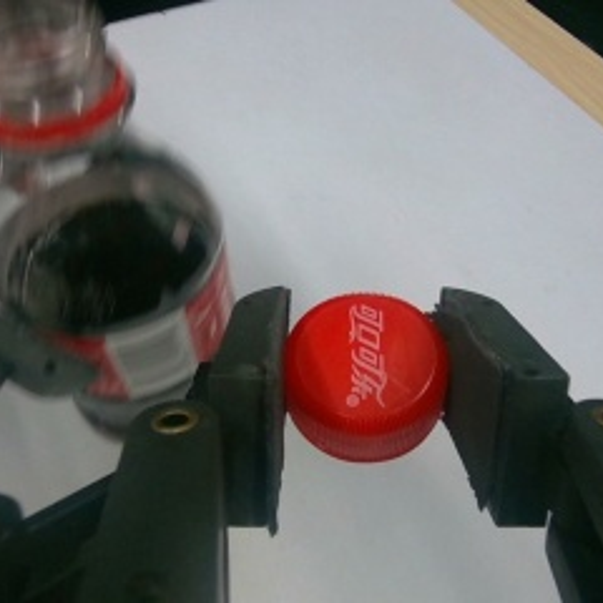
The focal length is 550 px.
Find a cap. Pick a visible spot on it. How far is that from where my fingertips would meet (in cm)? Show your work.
Where the fingertips would meet: at (358, 343), depth ≈ 11.2 cm
Cap: at (365, 375), depth ≈ 9.2 cm
Ahead = object depth - fingertip depth = 9.2 - 11.2 = -2.0 cm
Right of the fingertips ≈ 0.0 cm
Down from the fingertips ≈ 0.4 cm
Straight-line distance = √(ahead² + right² + down²) = √((-2.0)² + 0.0² + 0.4²) = 2.0 cm
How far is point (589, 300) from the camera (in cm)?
32.1
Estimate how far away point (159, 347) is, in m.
0.140
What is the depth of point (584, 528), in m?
0.068
